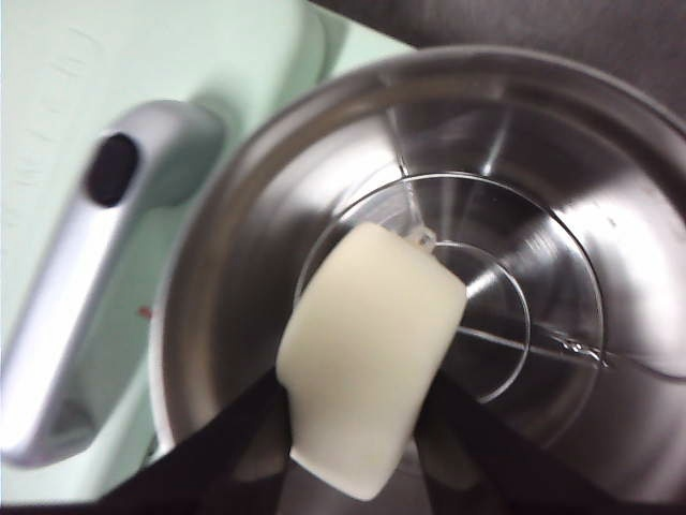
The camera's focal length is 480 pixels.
From the camera's point of view, is pixel <513, 30> or pixel <408, 401> farther away?
Pixel <513, 30>, I'd say.
How far are the smooth plain bun at pixel <369, 359> and pixel <173, 334> from each other?
Just about 64 mm.
Give me the depth of the smooth plain bun at pixel <369, 359>.
About 96 mm.
What distance is there between pixel <257, 333> and pixel <464, 400>?
86 mm
what is distance of pixel <257, 333> to the camera
I'd estimate 163 mm.
How far is pixel <435, 18> from me, looking through this camera?
Approximately 246 mm.
does pixel <464, 400> exceed 50 mm in distance from the camera
Yes
Which is farther away in this picture, pixel <173, 334> or pixel <481, 292>?
Pixel <481, 292> lies farther out.
